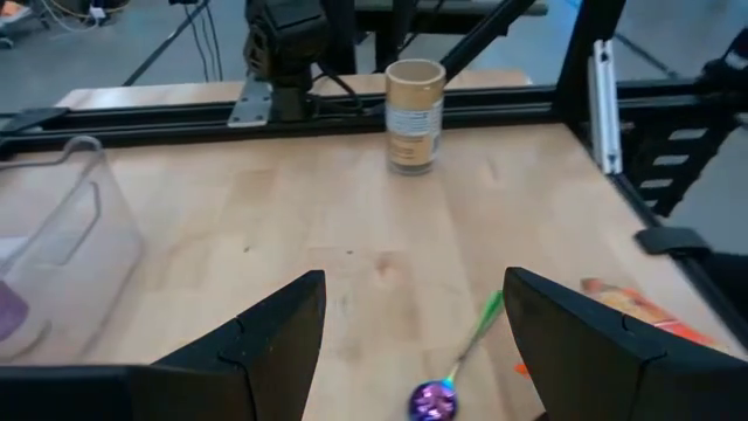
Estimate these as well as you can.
(1) Would you need to slide right to line up with the purple-headed spoon at <448, 382>?
1. No 2. Yes
Solution: 2
(2) gripper-frame offset to the tan jar at <416, 117>?
1. 1.1 inches to the left; 0.7 inches up; 11.5 inches forward 2. 1.1 inches to the right; 0.7 inches up; 11.5 inches forward
Solution: 2
(3) How far vertically does the purple-headed spoon at <448, 382> sit from the gripper's forward line, in the gripper's own frame?
1. 5.6 inches up 2. 5.6 inches down
Solution: 2
(4) How far ahead, along the approach direction, is the purple-headed spoon at <448, 382> from the gripper fingers?
1. 4.3 inches 2. 9.3 inches
Solution: 1
